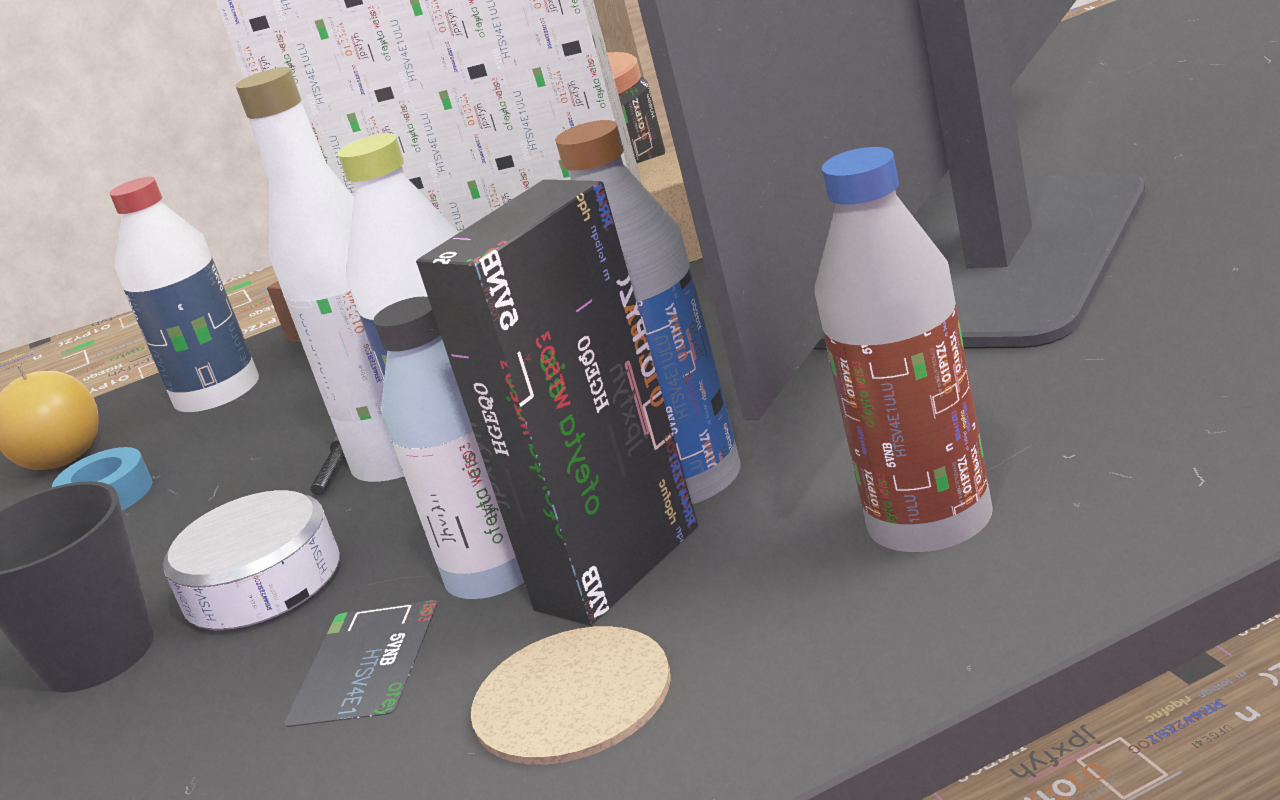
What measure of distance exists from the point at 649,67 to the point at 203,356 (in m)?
1.310

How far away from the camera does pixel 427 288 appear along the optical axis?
0.693m

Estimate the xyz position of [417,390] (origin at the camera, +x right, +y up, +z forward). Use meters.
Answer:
(-0.102, 0.004, 0.746)

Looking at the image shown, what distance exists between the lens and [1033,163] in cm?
110.6

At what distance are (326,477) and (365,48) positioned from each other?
0.795 feet

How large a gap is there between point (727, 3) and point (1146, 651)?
319 mm

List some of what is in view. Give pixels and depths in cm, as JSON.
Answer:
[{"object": "bolt", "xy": [328, 468], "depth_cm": 94.0}, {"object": "bottle", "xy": [179, 301], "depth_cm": 105.5}]

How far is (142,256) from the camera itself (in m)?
1.043

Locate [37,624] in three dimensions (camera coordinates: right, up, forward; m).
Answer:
(-0.288, -0.107, 0.782)

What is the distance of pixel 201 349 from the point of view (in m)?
1.071

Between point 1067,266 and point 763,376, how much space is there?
281 mm

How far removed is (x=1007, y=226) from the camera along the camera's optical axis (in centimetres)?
94.7

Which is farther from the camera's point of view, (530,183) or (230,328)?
(230,328)

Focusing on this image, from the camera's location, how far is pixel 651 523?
2.526 ft

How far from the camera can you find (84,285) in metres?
3.238

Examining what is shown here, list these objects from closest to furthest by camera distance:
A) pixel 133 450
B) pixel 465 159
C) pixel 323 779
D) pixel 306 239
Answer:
pixel 323 779 → pixel 306 239 → pixel 465 159 → pixel 133 450

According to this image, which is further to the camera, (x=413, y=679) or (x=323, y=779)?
(x=413, y=679)

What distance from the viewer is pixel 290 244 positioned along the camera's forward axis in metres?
0.869
